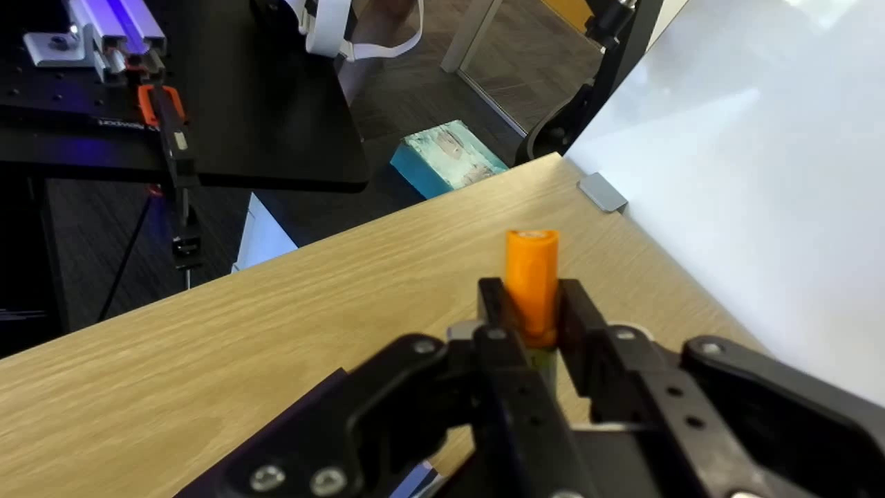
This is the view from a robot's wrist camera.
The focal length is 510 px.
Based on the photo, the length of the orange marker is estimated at 37mm.
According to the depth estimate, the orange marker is 157mm from the camera.
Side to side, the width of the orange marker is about 16mm.
